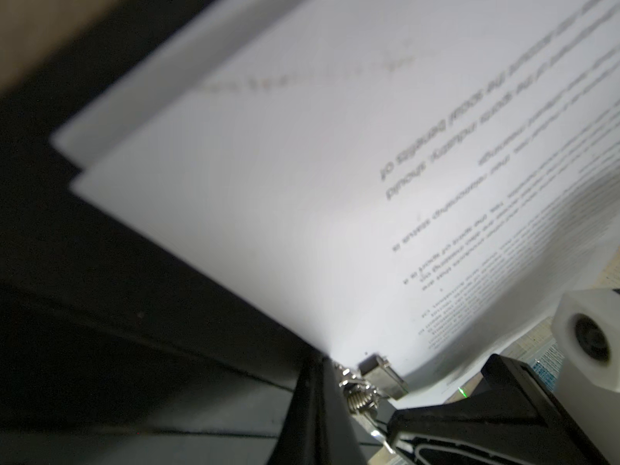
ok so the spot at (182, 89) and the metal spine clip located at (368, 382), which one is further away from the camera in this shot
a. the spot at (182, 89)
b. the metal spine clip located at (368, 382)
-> b
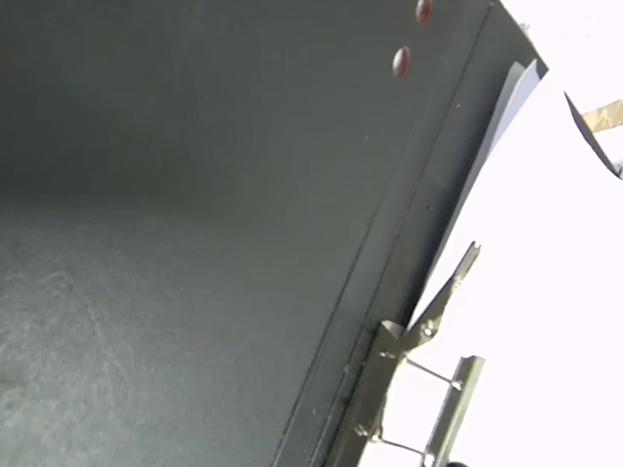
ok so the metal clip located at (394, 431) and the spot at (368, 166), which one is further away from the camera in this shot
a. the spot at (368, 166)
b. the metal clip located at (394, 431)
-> b
